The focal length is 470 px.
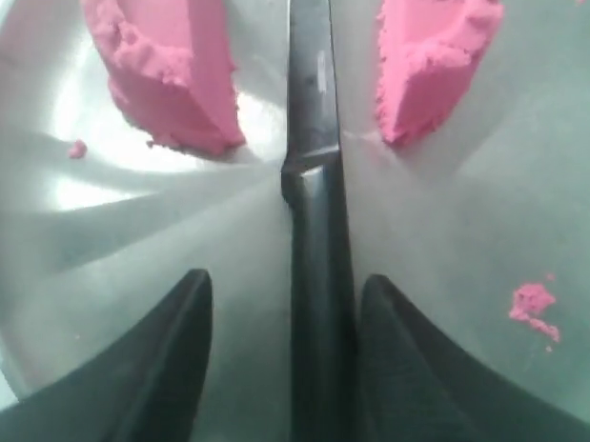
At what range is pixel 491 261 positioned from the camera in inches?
5.66

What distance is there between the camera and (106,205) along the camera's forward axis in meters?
0.153

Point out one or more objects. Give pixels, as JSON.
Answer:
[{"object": "knife handle", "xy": [321, 304]}]

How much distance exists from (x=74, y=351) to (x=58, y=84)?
0.092 meters

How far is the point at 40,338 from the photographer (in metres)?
0.144

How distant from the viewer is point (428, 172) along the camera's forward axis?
0.150 metres

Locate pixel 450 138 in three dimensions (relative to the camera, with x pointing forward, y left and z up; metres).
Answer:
(0.152, -0.050, 0.027)

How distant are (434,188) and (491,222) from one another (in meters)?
0.020

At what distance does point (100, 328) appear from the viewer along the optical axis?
14.5cm

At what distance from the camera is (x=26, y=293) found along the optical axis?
0.147m

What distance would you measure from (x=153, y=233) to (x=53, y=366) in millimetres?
47

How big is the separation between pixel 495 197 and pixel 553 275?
28 mm

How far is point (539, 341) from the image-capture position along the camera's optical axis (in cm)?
13.8

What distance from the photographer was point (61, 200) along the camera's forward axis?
0.155 m

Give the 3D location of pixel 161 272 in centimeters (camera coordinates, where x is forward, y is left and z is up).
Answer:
(14.7, 4.1, -1.6)
